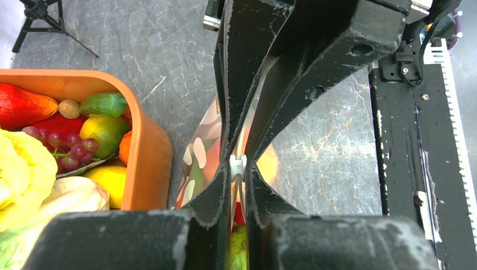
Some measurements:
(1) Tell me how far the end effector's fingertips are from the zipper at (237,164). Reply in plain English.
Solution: 17 mm.
